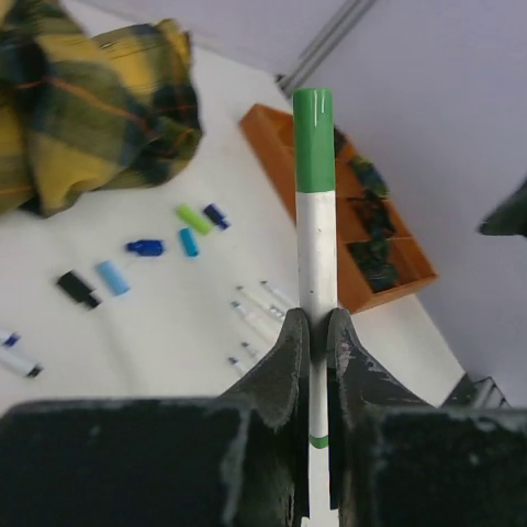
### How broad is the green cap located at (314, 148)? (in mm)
12 mm, roughly.

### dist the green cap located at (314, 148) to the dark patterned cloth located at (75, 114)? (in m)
About 0.238 m, straight-line.

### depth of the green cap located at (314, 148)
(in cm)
About 12.9 cm.

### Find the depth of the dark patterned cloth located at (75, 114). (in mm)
Looks like 286 mm.

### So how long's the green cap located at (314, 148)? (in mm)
Approximately 30 mm.

